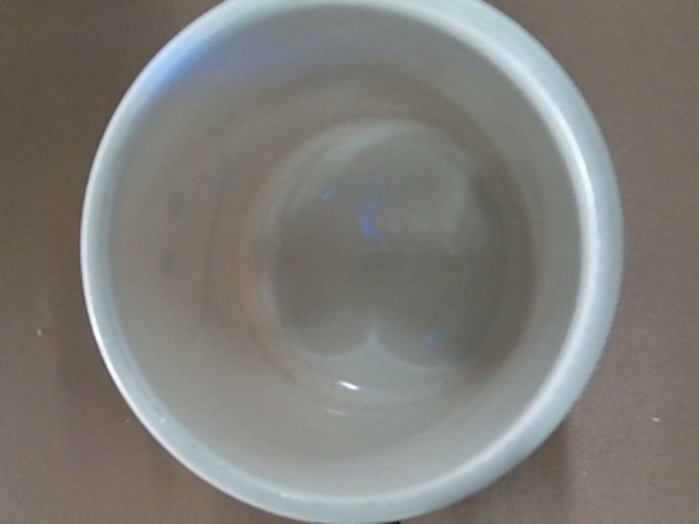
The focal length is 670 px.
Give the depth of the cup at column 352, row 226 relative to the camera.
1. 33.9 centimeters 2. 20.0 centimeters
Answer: 2
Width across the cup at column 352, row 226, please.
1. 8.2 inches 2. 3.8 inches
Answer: 2
